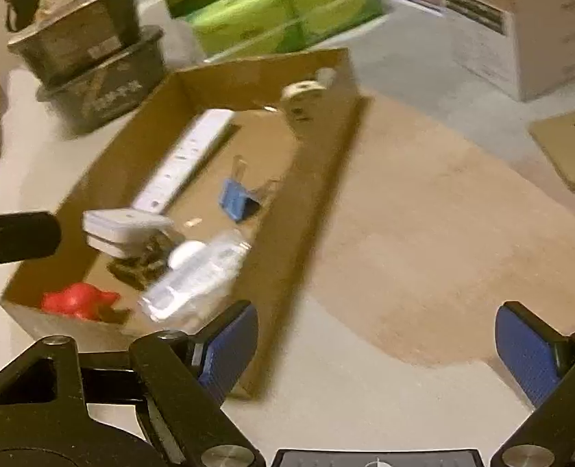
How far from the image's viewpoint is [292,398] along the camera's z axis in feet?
0.998

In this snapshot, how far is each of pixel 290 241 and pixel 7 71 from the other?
66.41 inches

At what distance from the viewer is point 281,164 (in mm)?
477

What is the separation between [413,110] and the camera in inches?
18.82

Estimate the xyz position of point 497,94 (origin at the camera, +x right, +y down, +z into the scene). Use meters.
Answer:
(0.201, -0.134, 0.453)

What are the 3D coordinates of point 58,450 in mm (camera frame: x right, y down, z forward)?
(-32, 29, 60)

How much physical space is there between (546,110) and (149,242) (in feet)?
1.198

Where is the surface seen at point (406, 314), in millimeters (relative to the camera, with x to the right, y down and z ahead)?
(75, 52, 320)

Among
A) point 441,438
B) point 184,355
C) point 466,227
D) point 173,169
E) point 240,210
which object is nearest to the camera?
point 184,355

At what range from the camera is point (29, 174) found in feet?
2.200

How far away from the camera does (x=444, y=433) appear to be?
256 mm

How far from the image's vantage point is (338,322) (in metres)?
0.333

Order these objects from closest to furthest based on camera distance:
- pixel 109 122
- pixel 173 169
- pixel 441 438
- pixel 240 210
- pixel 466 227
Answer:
pixel 441 438
pixel 466 227
pixel 240 210
pixel 173 169
pixel 109 122

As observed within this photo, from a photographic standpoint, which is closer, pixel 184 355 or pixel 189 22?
pixel 184 355

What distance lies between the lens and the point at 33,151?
727mm

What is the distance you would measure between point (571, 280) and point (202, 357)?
274 millimetres

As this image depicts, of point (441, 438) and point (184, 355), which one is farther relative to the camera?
point (441, 438)

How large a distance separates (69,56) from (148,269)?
1.305ft

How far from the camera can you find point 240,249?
326 mm

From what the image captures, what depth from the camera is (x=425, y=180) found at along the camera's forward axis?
402 mm

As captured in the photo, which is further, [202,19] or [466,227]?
[202,19]

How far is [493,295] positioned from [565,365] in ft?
0.770

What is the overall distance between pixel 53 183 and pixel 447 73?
50.2cm
